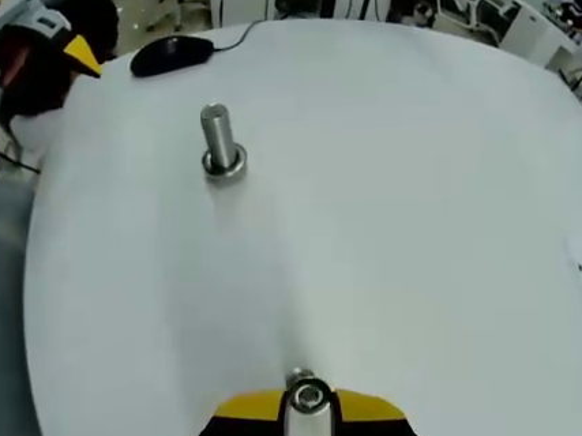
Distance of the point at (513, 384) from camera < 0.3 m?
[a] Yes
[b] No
[a] Yes
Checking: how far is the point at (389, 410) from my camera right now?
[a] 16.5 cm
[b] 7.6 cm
[b] 7.6 cm
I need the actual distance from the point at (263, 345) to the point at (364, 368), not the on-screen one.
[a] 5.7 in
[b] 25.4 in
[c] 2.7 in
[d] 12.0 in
[c] 2.7 in
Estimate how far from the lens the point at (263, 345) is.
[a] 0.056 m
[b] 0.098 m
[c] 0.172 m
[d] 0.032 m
[c] 0.172 m
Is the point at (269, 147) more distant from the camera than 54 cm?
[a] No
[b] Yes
[a] No
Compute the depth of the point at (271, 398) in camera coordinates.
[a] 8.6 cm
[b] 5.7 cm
[a] 8.6 cm
